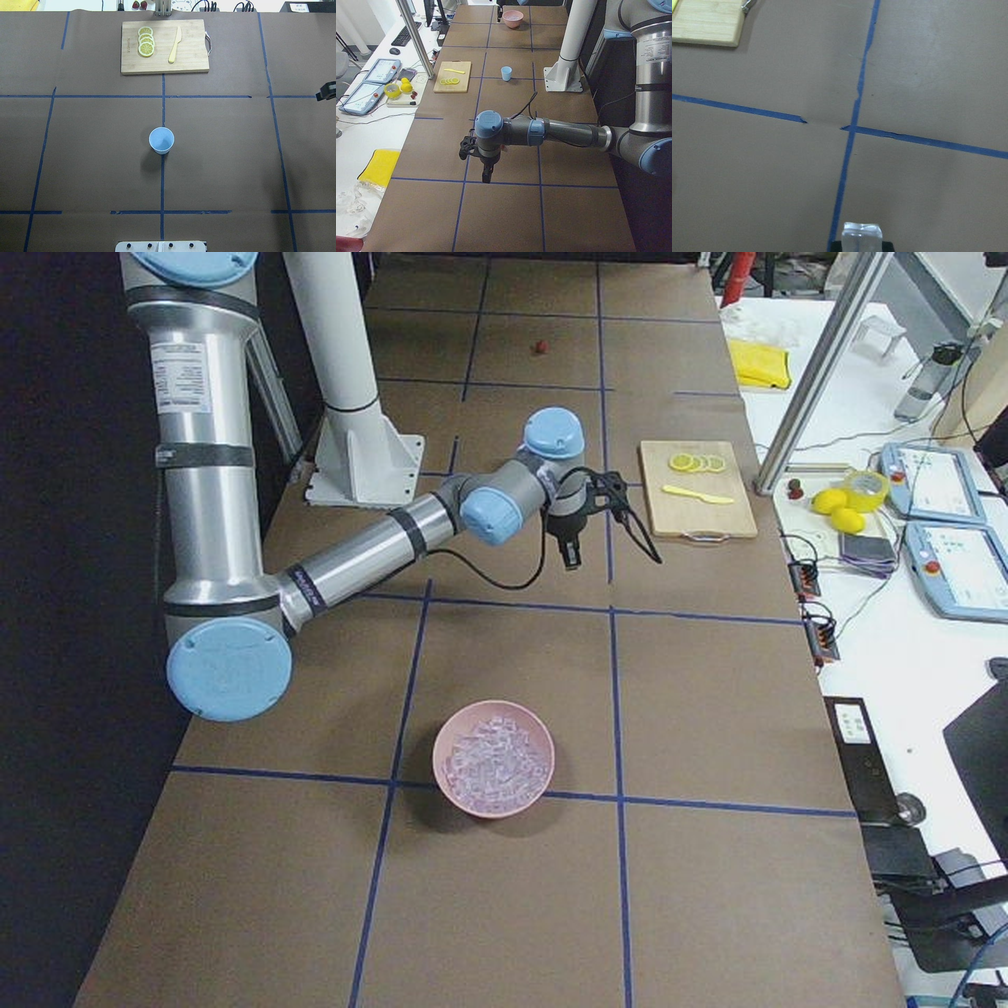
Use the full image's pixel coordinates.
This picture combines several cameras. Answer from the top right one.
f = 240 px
Distance of the surface at (722,175) relative to the surface at (766,8)?
(A) 29 centimeters
(B) 50 centimeters
Answer: A
Distance of the surface at (839,38) relative to the surface at (1000,214)?
(A) 63 centimeters
(B) 116 centimeters
(C) 212 centimeters
(D) 35 centimeters
Answer: D
Distance of the surface at (801,58) relative to the surface at (793,238)?
(A) 40 centimeters
(B) 28 centimeters
Answer: B
Along the viewing direction, how far away is the surface at (793,238)?
(A) 15 centimeters
(B) 23 centimeters
(C) 35 centimeters
Answer: C
Quick one: how much further out is the surface at (839,38) than the surface at (1000,214)?
(A) 7 centimeters
(B) 2 centimeters
(C) 3 centimeters
Answer: A
How far is the surface at (722,175) from where the picture was taken?
(A) 38 centimeters
(B) 94 centimeters
(C) 25 centimeters
(D) 60 centimeters
Answer: A
Could you check which is nearer to the camera, the surface at (801,58) or the surface at (984,144)?
(A) the surface at (984,144)
(B) the surface at (801,58)
Answer: A
